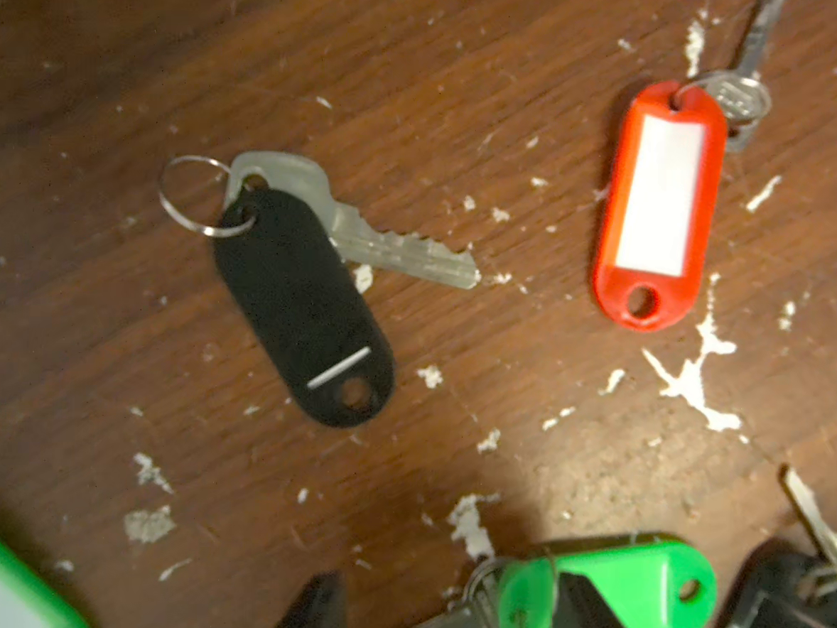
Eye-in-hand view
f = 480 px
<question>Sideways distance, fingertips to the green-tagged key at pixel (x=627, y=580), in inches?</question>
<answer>Should be 1.6 inches to the right.</answer>
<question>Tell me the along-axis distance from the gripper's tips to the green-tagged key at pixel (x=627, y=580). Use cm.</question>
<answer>Estimated 0.6 centimeters.</answer>
